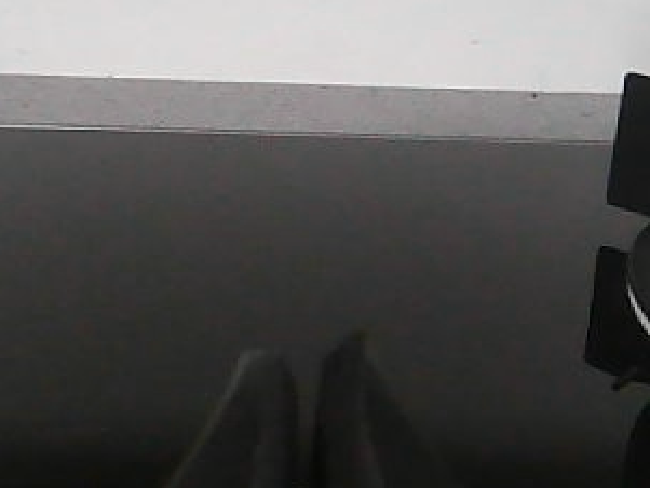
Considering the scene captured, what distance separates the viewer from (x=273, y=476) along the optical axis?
0.09 metres

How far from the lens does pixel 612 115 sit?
0.53 metres

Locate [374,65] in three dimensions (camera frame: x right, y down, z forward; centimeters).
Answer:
(2.7, -9.5, 56.0)

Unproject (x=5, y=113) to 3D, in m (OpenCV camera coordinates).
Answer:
(-0.151, -0.061, 0.497)

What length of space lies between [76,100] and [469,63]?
206 mm

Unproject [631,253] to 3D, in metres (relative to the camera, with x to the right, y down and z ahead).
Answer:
(0.102, 0.003, 0.360)

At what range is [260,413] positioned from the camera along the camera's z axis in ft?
0.32

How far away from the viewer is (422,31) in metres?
0.55

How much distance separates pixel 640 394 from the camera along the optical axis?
30.7 cm

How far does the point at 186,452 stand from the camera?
27.7 cm

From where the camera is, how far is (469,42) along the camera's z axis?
556mm

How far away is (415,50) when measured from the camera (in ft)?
1.83

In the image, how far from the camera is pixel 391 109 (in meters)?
0.53
